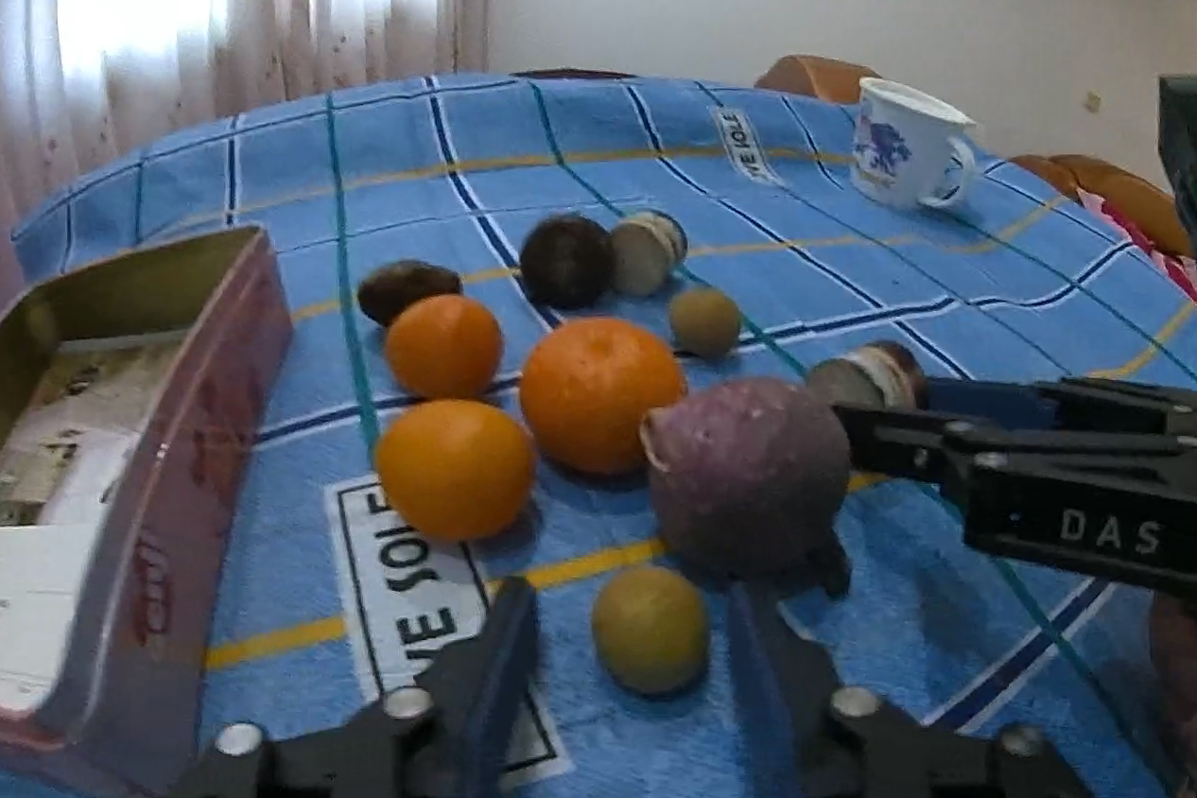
**For the small brownish-yellow round fruit at pixel (x=650, y=626) to reach the small yellow-brown round fruit at pixel (x=702, y=314), which depth direction relative to the camera is needed: farther or closer? Format: JSON**
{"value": "farther"}

**As the frame is displayed, does the small yellow-brown round fruit at pixel (x=702, y=314) sit down or up from the small brownish-yellow round fruit at pixel (x=650, y=626)? Format: JSON**
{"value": "up"}

**Is the small brownish-yellow round fruit at pixel (x=650, y=626) narrow enough to fit in the gripper, which opens to 0.06 m? Format: JSON**
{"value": true}

**Suppose the fingers open to 0.058 m. Is the small yellow-brown round fruit at pixel (x=702, y=314) too wide to slip between them? Format: JSON**
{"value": false}

